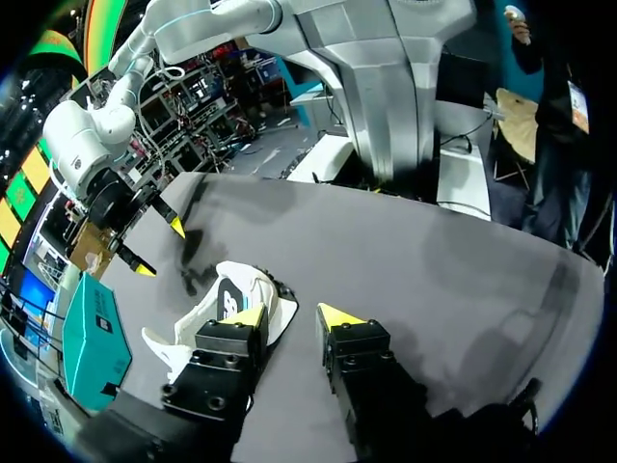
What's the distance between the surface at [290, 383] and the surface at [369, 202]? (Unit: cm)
Looks like 33.1 cm.
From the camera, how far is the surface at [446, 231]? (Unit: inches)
About 10.7 in.
